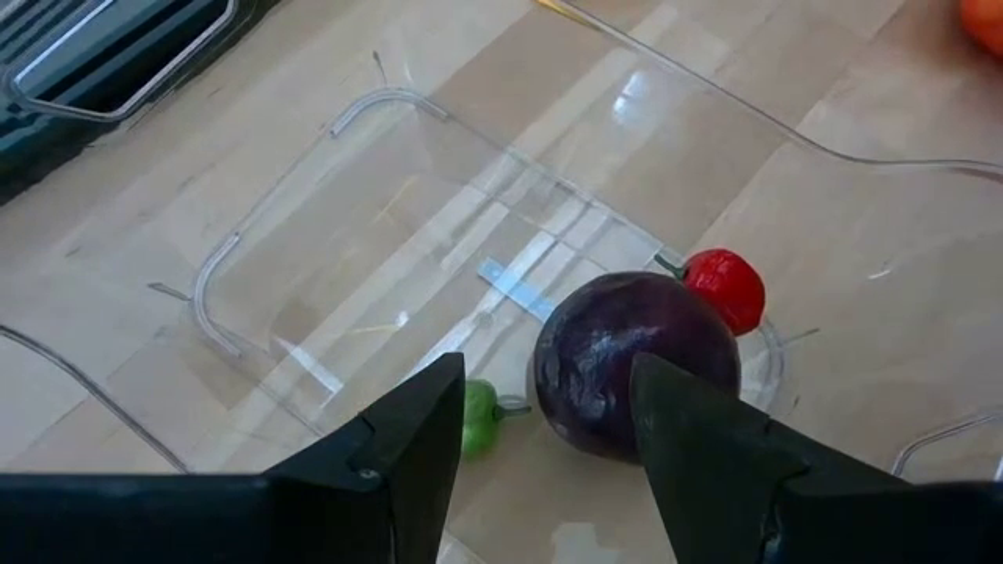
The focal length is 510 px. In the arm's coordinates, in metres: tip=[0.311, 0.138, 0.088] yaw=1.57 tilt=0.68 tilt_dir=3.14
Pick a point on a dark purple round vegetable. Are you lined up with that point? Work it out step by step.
Dark purple round vegetable: pixel (632, 314)
Spot straight below the gripper: (537, 405)
Error right in the picture ≈ 0.029 m
Error up in the picture ≈ 0.026 m
Picture right, in the arm's axes = (cos(yaw), sin(yaw)) = (cos(1.57), sin(1.57)) = (0.001, 1.000)
Picture up, in the arm's axes = (-sin(yaw), cos(yaw)) = (-1.000, 0.001)
Move = error right × picture right + error up × picture up = 0.029 × (0.001, 1.000) + 0.026 × (-1.000, 0.001) = (-0.026, 0.029) m
Goal = tip + move = (0.311, 0.138) + (-0.026, 0.029) = (0.285, 0.167) m
Distance to move = √((-0.026)² + 0.029²) = 0.039 m
Lined up (within 0.02 m)? 0.039 ≥ 0.02, so no
